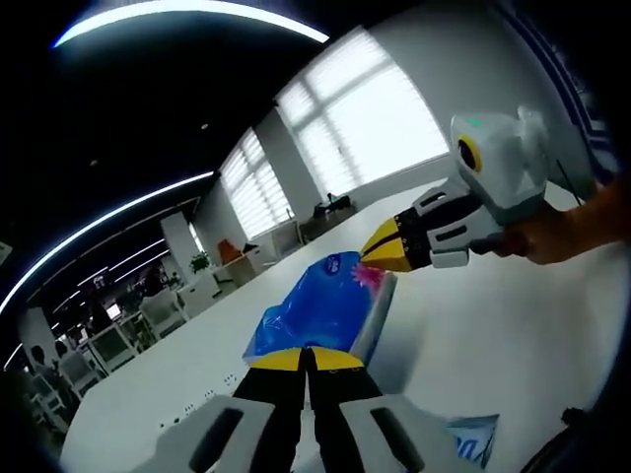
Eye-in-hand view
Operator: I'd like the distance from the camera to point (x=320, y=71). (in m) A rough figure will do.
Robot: about 1.9 meters
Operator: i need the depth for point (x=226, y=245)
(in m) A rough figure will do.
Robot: about 3.2 meters
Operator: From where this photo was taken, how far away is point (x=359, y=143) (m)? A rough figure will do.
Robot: about 2.1 meters
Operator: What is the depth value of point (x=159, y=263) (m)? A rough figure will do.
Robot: about 4.2 meters
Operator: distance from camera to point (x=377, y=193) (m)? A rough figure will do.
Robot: about 2.2 meters
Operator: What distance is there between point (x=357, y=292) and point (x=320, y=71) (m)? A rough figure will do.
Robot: about 2.9 meters
